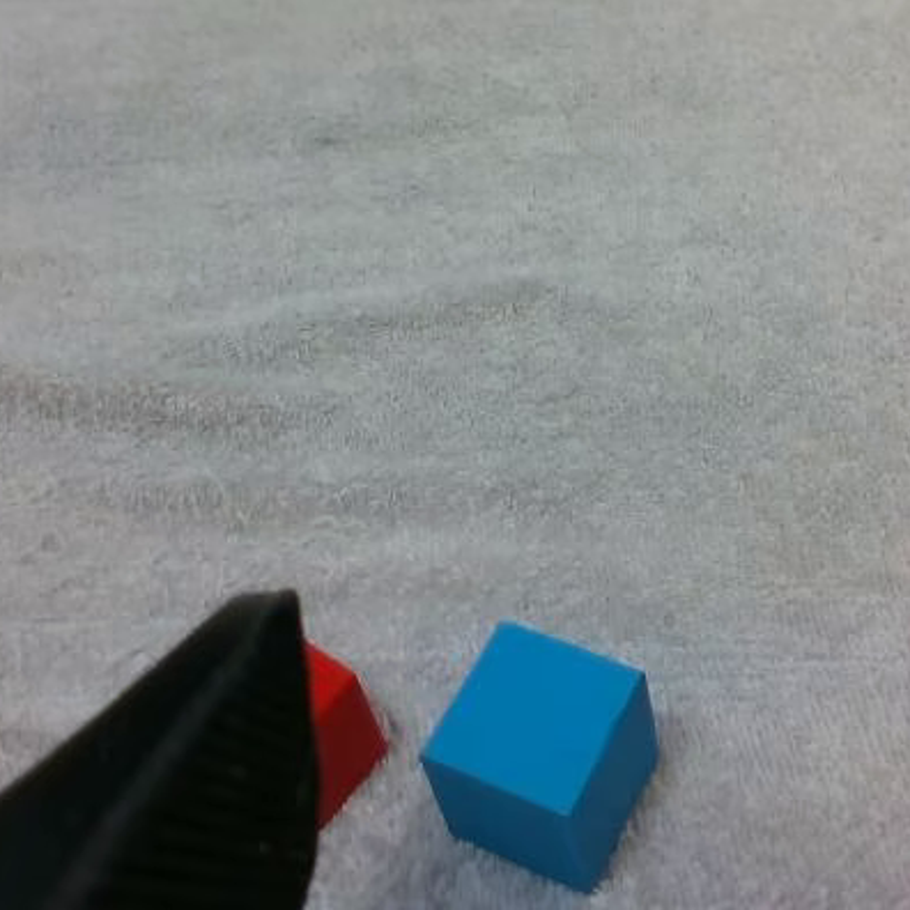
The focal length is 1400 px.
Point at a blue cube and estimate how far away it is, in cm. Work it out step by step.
Pixel: (534, 754)
Opposite edges: (494, 853), (590, 652)
Span in the image = sqrt((590 - 494)^2 + (853 - 652)^2) = 223 px
True span ≈ 5.3 cm
Depth = focal length * true span / span in the image = 1400 * 5.3 / 223 = 33.3 cm
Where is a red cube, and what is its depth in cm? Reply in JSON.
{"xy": [348, 725], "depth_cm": 33.3}
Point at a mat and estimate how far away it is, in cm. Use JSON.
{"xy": [509, 267], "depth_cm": 47.1}
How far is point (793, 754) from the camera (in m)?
0.34
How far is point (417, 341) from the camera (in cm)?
45.2
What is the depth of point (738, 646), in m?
0.36
